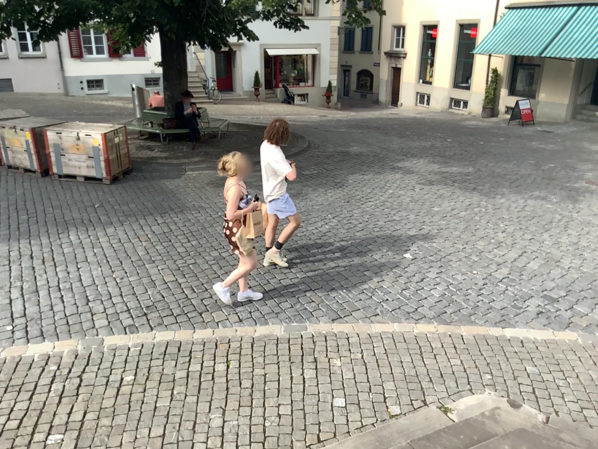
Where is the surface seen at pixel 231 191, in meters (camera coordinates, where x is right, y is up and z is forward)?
(-0.63, 0.33, 4.97)

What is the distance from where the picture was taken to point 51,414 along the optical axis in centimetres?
368

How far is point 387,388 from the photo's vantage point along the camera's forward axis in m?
4.05

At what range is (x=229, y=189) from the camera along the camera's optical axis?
4.94 meters

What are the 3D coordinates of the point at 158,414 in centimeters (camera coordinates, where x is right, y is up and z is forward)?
(-102, -143, 373)

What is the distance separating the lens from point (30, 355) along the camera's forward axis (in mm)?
4410

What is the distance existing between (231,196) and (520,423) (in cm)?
317

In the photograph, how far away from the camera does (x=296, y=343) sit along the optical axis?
4.67 m

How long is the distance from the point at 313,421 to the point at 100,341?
2.25 meters

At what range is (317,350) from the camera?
454 centimetres

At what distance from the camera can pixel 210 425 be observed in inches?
143

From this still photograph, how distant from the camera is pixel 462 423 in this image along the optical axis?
3426mm

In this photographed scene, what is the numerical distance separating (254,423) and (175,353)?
120 centimetres

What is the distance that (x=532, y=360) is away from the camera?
14.9 feet

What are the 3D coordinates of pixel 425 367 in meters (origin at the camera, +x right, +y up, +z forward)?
(1.17, -1.27, 4.40)
